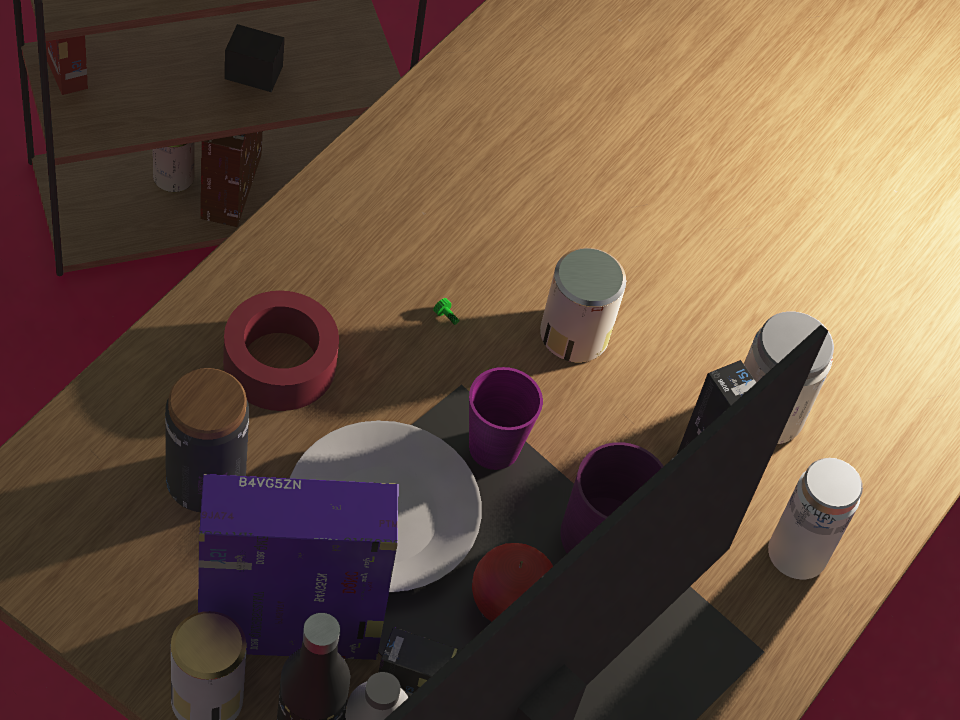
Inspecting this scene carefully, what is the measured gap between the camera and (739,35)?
248.8 centimetres

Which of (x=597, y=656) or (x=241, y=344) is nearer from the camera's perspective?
(x=597, y=656)

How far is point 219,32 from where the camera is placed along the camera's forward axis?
3.215 metres

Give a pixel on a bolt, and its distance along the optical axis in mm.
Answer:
[445, 310], 2199 mm

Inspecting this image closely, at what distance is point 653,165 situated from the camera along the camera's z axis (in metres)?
2.361

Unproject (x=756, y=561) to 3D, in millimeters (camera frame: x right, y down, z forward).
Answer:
(276, 201, 2090)

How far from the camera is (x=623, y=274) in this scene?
6.997ft

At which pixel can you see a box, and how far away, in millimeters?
(298,558), 1810 millimeters

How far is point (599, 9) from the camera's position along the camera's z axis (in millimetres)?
2485

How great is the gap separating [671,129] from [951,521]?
1.094 m

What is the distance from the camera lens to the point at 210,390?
1.948 m

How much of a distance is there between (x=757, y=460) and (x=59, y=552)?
69.0 cm

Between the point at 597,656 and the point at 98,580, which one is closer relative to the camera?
the point at 597,656

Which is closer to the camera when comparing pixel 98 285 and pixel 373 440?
pixel 373 440

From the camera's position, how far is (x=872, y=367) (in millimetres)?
2241

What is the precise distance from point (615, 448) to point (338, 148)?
0.522 metres

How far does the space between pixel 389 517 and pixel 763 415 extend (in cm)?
34.9

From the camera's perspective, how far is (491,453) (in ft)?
6.820

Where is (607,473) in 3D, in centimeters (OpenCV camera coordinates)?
(12.6, 11.2, 206.4)
